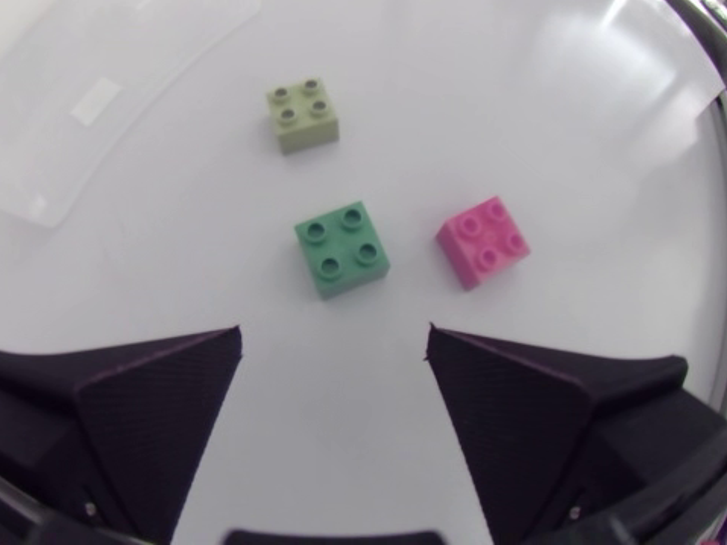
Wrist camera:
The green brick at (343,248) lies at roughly 14.1 cm from the camera.
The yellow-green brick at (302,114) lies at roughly 15.4 cm from the camera.
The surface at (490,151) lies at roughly 17.7 cm from the camera.
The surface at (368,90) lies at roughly 18.2 cm from the camera.
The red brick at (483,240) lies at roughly 14.5 cm from the camera.
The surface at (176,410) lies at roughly 6.7 cm from the camera.
